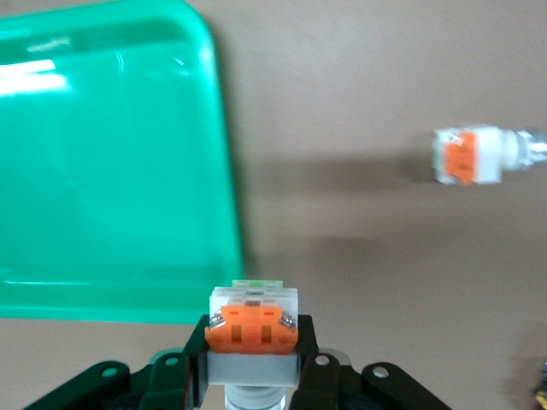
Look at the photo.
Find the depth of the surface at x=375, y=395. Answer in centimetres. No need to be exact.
10

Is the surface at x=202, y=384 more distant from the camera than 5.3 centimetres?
Yes.

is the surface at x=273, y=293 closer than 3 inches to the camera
No.

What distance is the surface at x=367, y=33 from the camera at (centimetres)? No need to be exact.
23

